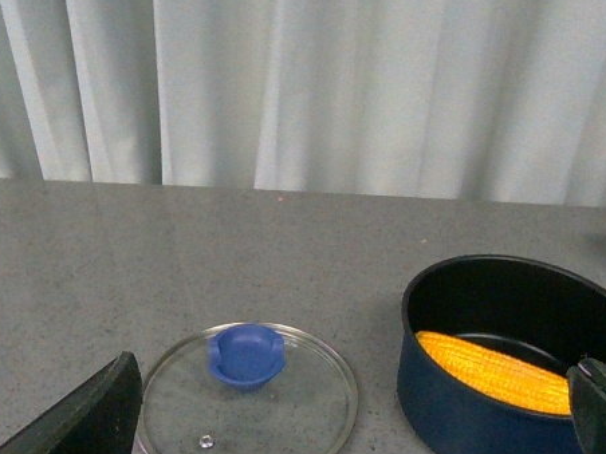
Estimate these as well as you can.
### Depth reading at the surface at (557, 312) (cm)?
42.7

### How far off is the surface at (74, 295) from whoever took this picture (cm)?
52.2

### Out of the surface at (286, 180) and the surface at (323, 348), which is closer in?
surface at (323, 348)

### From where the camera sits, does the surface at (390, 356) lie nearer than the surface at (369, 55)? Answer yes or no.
Yes

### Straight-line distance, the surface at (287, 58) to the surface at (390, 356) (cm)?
37.7

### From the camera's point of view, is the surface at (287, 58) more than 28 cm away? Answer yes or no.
Yes

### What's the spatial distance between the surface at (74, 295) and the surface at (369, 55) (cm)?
43.2

